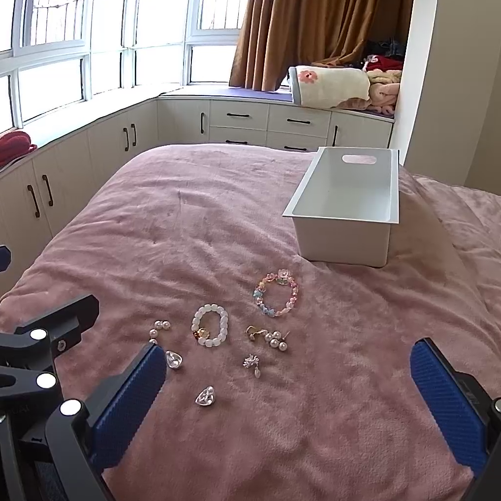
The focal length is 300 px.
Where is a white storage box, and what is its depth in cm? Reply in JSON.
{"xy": [342, 209], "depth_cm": 65.0}
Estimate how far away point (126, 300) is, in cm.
39.9
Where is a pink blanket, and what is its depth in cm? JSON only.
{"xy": [331, 444], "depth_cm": 28.0}
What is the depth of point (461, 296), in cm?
41.8
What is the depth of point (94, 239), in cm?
48.9
